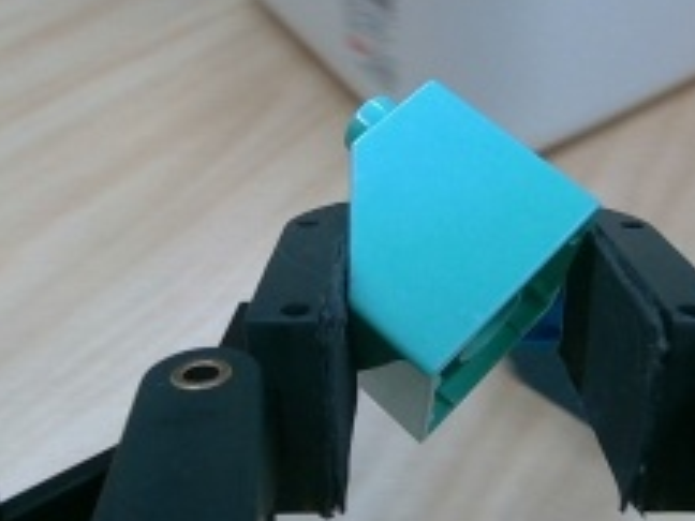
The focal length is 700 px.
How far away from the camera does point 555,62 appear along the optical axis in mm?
193

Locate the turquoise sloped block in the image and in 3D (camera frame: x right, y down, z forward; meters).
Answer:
(464, 246), at (0.016, -0.002, 0.095)

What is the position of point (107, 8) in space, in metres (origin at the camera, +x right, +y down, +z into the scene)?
(-0.098, -0.105, 0.305)

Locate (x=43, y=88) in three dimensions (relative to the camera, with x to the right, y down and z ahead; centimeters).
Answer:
(-11.1, -6.3, 27.1)

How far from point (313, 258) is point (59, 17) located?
0.258 metres

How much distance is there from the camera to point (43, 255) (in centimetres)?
21.8

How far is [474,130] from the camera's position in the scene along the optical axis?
0.105 m

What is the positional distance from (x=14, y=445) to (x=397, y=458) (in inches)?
3.72

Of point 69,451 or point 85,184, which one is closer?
point 69,451

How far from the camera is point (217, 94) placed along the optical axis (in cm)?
26.4

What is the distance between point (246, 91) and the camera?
0.868ft

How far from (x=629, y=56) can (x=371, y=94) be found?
0.082 m

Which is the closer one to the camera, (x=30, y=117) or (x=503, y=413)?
(x=503, y=413)

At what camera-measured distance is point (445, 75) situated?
19.4cm

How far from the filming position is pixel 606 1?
7.26 inches

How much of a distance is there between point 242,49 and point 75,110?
0.066m

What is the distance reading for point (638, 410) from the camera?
0.079m
